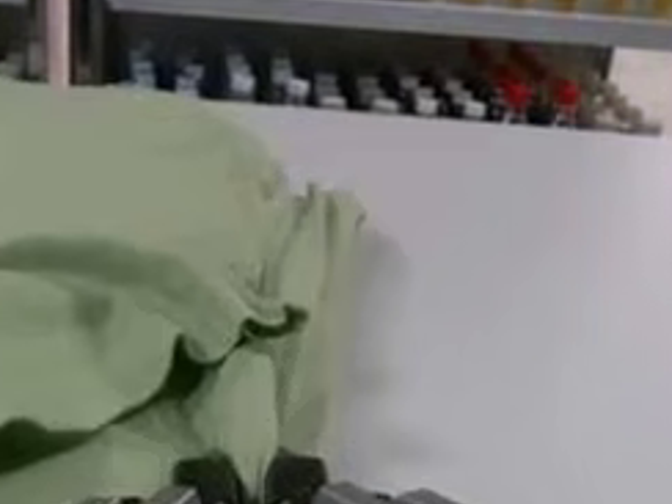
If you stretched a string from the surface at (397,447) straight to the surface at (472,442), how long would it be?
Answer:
23mm
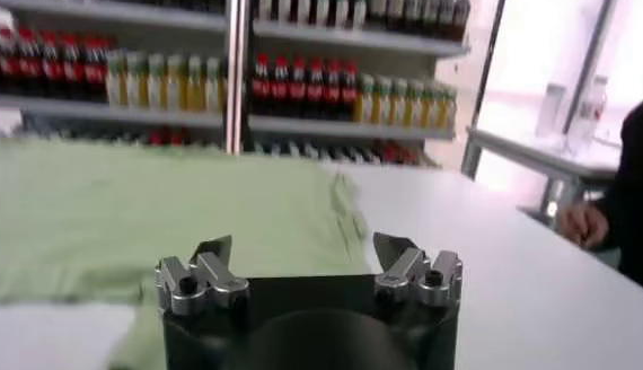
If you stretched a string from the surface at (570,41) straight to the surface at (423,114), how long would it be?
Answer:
1627mm
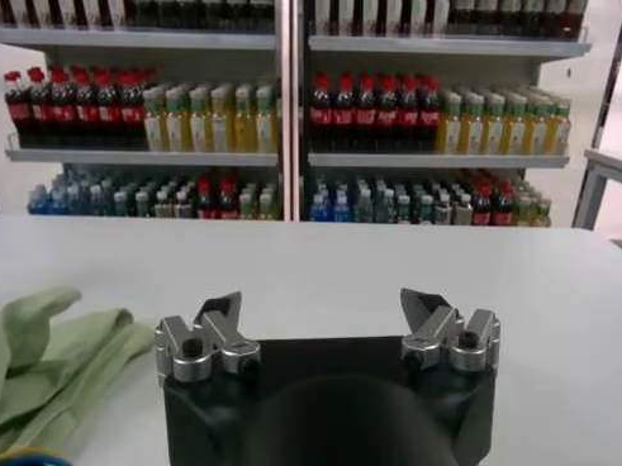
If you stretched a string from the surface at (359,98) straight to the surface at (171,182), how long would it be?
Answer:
750mm
